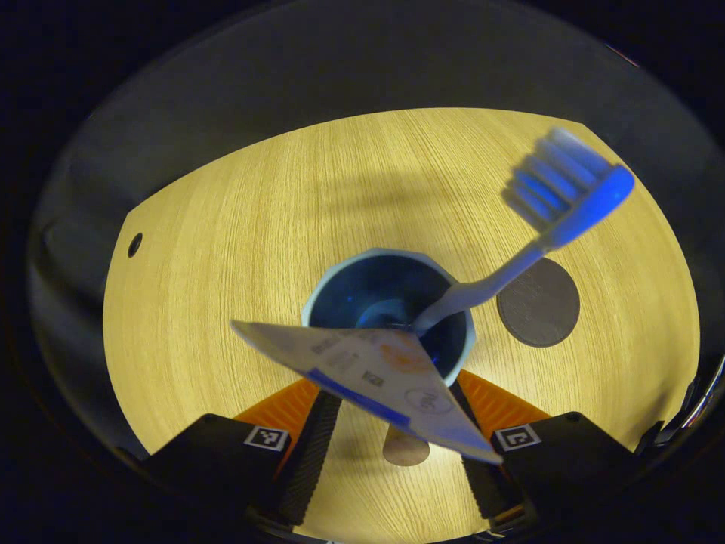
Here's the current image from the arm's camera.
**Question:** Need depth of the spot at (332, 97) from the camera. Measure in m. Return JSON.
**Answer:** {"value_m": 0.266}

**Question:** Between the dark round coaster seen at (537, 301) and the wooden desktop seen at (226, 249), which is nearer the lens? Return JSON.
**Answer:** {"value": "dark round coaster"}

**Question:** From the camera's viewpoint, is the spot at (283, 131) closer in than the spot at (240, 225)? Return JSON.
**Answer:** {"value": false}

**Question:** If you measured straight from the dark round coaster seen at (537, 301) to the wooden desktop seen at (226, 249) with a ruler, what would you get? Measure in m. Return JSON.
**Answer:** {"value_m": 0.358}

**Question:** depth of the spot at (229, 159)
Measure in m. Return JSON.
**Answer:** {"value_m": 0.348}

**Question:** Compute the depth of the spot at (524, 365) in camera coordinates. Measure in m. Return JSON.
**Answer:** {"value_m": 0.175}

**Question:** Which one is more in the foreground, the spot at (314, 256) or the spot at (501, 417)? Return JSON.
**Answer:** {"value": "spot at (501, 417)"}

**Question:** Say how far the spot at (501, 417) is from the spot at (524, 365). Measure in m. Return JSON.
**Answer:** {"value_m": 0.144}

